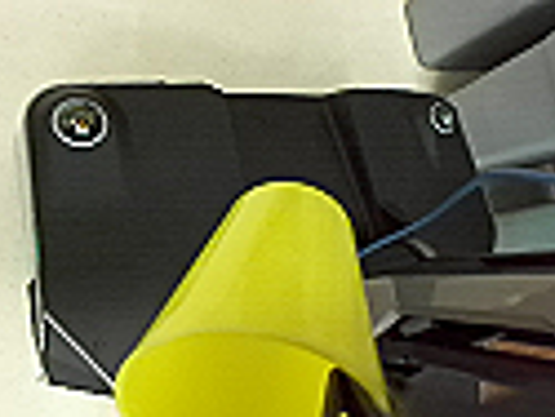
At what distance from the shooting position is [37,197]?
41.1cm

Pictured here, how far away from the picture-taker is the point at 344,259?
145mm

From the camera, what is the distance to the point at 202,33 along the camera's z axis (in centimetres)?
83.7

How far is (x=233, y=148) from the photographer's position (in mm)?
500

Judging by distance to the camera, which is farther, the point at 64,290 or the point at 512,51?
the point at 512,51

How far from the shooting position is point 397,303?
311 millimetres

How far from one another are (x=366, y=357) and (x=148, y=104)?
44.4 centimetres

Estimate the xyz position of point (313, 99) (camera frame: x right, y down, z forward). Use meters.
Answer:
(0.056, -0.172, 0.635)

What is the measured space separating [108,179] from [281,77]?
1.828 feet

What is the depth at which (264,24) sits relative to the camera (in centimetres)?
89.6

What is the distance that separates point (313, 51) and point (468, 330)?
78.9 cm

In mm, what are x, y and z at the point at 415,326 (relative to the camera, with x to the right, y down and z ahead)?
(112, 96, 323)

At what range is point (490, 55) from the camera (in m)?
0.979

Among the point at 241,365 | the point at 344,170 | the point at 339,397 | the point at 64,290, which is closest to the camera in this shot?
the point at 339,397

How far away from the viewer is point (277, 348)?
0.481 feet

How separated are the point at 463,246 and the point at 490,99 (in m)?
0.429

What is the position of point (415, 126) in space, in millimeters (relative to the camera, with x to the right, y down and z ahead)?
(222, -133, 641)

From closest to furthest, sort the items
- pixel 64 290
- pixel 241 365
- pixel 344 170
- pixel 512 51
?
pixel 241 365
pixel 64 290
pixel 344 170
pixel 512 51

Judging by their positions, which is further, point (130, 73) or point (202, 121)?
point (130, 73)

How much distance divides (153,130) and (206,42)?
0.444 meters

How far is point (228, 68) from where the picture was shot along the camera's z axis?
84.7 cm

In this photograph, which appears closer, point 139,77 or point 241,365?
point 241,365

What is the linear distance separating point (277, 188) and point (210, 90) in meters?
0.378
